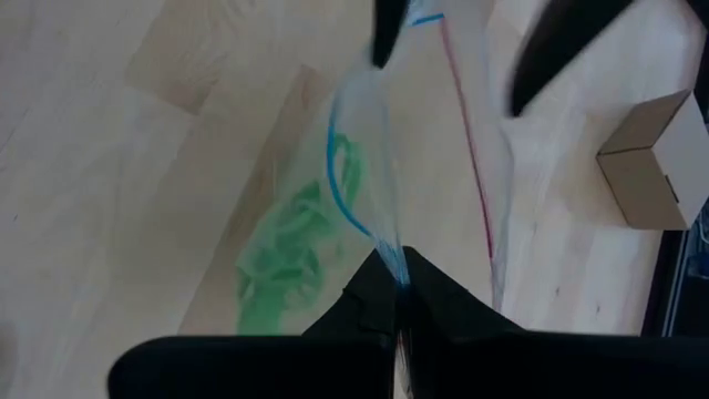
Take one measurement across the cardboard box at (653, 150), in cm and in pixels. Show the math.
True span: about 14.1 cm
Edge pixels: (638, 105), (681, 229)
Span in pixels = sqrt((681 - 638)^2 + (229 - 105)^2) = 131 px
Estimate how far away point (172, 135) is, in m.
0.209
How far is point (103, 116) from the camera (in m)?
0.195
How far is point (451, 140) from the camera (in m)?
0.299
